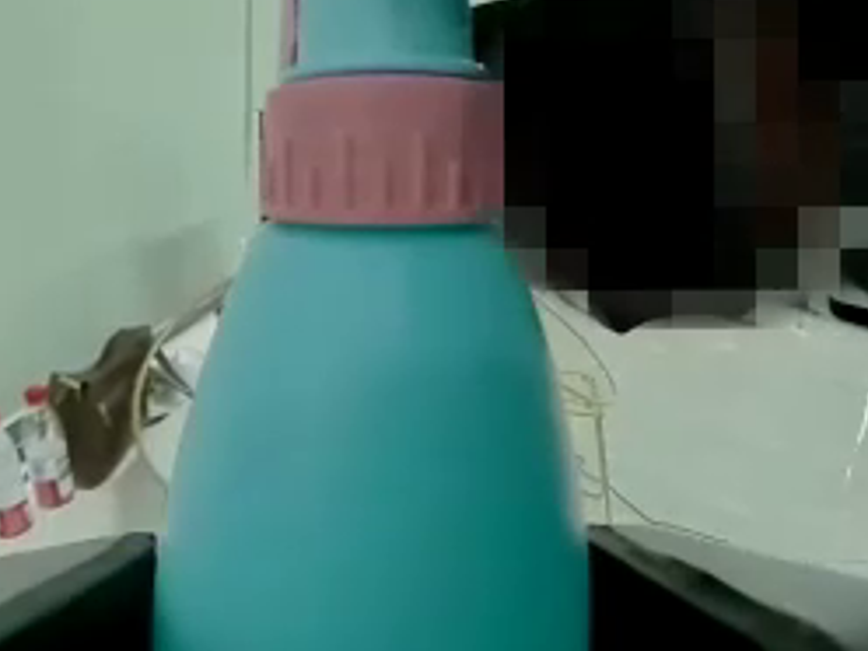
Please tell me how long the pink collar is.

3.8 centimetres

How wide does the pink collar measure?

2.2 centimetres

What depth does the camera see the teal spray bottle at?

7.0 centimetres

